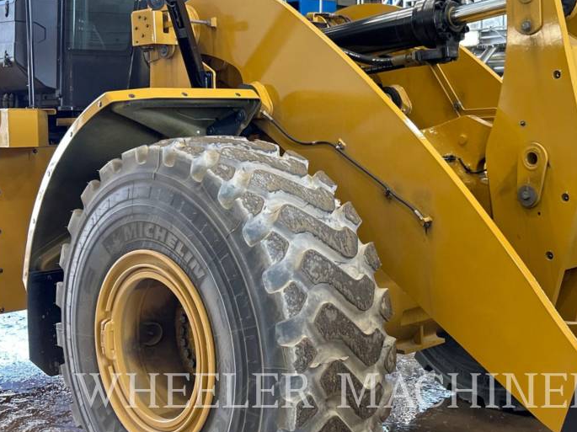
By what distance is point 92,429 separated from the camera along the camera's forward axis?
3388mm

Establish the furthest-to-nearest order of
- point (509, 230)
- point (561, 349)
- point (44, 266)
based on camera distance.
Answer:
point (44, 266) → point (509, 230) → point (561, 349)

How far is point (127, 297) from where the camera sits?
3274 mm

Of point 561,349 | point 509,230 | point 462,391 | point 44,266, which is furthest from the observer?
point 462,391

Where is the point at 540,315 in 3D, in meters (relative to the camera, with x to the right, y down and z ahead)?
(0.73, 0.29, 2.62)

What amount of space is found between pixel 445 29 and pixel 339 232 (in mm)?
1037

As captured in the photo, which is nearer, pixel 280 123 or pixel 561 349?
pixel 561 349

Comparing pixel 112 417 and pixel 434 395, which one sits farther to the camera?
pixel 434 395

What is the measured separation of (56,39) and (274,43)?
3.90 feet

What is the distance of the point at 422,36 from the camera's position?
342 cm

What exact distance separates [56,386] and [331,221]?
9.97ft

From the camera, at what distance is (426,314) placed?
3.37 metres

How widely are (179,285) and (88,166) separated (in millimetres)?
850

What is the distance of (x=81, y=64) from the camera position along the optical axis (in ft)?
13.4

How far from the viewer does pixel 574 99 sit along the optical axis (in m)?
2.76

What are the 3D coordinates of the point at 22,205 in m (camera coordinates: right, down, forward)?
(-1.26, -0.05, 4.50)

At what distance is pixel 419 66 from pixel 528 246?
122 centimetres

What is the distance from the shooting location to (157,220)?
3036 mm

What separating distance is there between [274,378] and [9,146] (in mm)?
1996

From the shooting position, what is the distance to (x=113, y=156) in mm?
3664

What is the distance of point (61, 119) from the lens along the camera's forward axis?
4.34 meters

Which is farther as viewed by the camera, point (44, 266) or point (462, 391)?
point (462, 391)

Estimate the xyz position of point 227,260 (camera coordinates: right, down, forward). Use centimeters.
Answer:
(-18, 13, 280)
